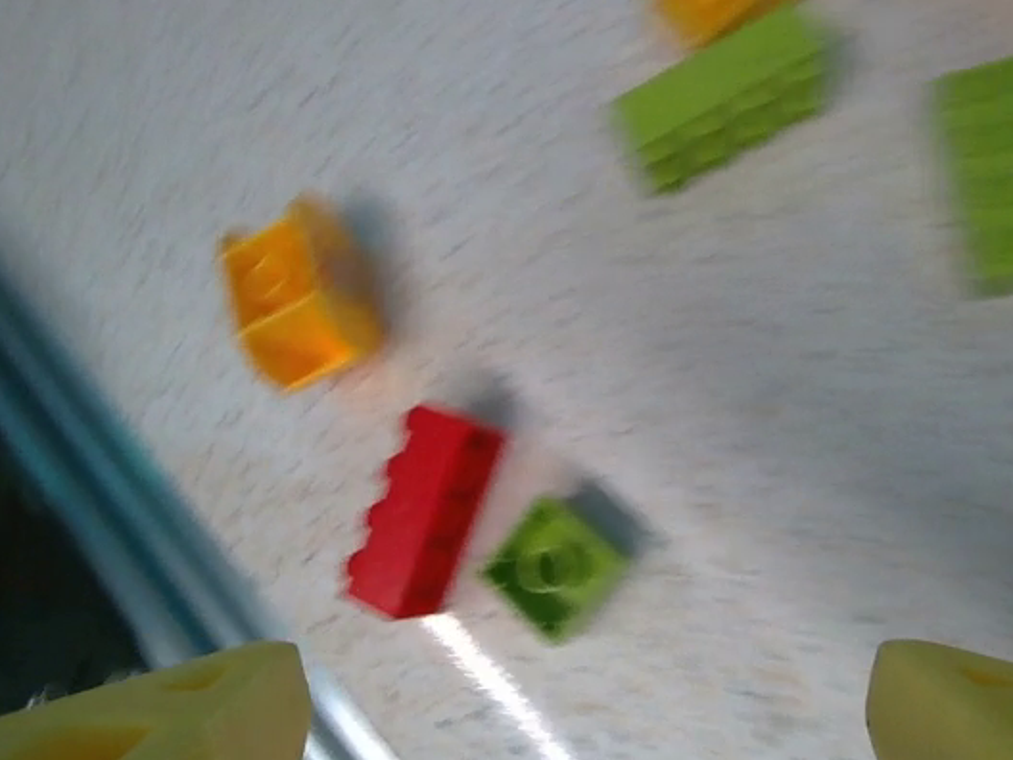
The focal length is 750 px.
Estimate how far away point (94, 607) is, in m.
0.283
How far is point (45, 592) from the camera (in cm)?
28.8
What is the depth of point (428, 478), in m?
0.223
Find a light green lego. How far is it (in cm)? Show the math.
Pixel: (749, 85)
Edge pixels: (633, 149), (823, 45)
Span in pixels = √((823 - 633)² + (149 - 45)²) = 217 px
Real span ≈ 6.1 cm
Distance from the camera = focal length · real span / span in pixels = 750 · 6.1 / 217 = 21.1 cm
